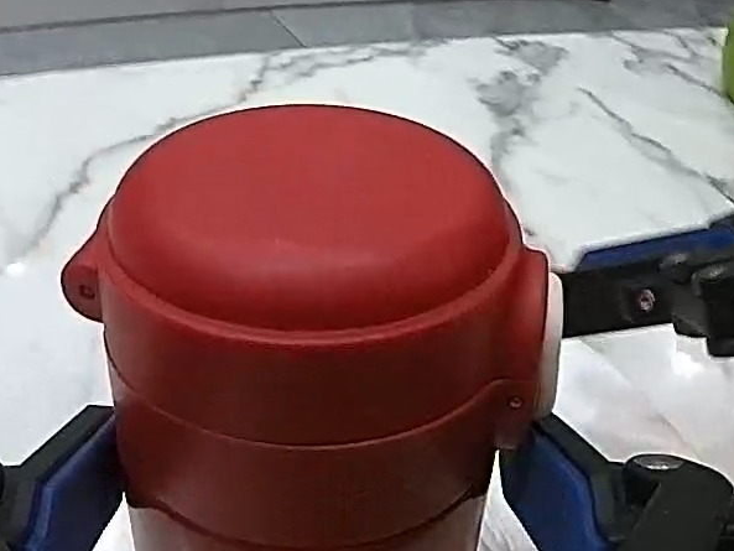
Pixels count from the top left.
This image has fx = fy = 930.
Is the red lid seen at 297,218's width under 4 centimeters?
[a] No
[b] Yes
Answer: [a]
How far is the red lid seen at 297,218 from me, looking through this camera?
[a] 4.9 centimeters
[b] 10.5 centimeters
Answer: [b]
